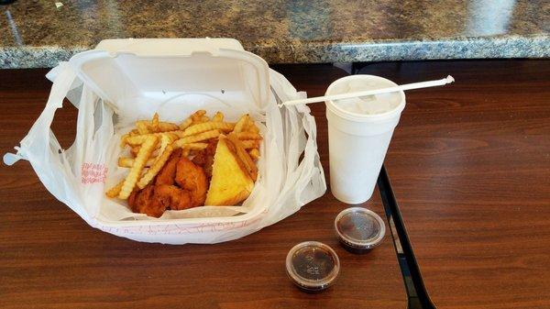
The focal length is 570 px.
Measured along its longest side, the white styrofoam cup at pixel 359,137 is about 0.15 metres.
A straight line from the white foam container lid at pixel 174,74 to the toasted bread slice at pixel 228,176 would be 0.19 metres long.
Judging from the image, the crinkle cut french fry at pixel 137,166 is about 0.09 metres long.
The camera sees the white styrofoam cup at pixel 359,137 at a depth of 0.62 metres.
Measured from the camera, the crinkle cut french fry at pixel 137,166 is 0.68 metres away.
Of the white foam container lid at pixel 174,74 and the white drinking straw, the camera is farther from the white foam container lid.
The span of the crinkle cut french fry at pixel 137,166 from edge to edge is 0.01 metres.
